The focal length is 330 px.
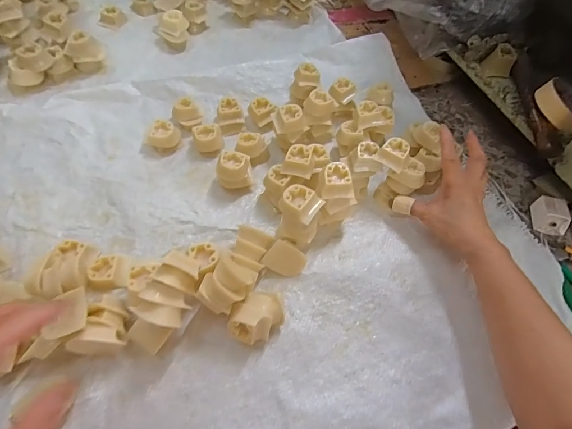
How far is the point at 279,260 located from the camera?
381 millimetres

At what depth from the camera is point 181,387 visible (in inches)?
13.14

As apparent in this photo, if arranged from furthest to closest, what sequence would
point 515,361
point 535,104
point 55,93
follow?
1. point 55,93
2. point 535,104
3. point 515,361

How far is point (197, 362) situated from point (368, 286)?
204 mm

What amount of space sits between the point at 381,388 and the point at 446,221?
0.629ft

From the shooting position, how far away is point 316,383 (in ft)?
1.106

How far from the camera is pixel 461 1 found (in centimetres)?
52.3

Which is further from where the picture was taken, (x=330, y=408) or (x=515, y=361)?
(x=330, y=408)

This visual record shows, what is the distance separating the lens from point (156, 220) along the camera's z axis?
0.421m

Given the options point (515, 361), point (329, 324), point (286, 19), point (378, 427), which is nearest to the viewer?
point (515, 361)

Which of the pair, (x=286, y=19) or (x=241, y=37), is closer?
(x=241, y=37)

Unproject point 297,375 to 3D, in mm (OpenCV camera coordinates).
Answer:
(12, 165, 341)

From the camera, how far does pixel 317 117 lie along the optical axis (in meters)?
0.483

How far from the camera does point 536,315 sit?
0.287m

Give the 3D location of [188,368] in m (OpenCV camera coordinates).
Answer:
(-0.098, 0.156, 0.343)

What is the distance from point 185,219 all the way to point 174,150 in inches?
4.95

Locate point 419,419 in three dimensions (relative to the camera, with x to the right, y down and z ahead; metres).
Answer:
(0.131, 0.202, 0.323)

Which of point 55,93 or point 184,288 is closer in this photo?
point 184,288

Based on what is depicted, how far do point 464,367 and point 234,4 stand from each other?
70.7cm

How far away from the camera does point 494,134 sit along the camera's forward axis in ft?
1.773

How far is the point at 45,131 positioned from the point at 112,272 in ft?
0.858

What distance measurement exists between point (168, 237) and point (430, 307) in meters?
0.321

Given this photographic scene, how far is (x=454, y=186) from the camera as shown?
37.7cm
